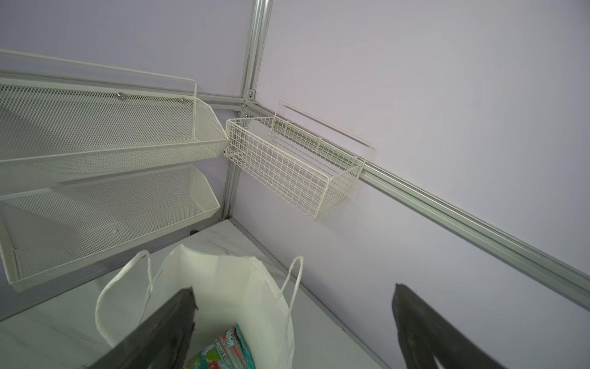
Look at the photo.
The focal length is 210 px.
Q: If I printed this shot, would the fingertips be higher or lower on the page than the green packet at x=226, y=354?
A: The fingertips are higher in the shot.
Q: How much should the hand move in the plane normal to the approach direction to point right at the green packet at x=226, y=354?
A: To line the gripper up with the green packet at x=226, y=354 in its own frame, it should move 11 centimetres to the left and 32 centimetres down.
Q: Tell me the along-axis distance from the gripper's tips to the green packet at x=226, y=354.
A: Only counting the approach direction, the green packet at x=226, y=354 is forward of the fingertip plane by 13 centimetres.
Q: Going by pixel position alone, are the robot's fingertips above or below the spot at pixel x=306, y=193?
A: The robot's fingertips appear below the spot at pixel x=306, y=193 in the camera image.
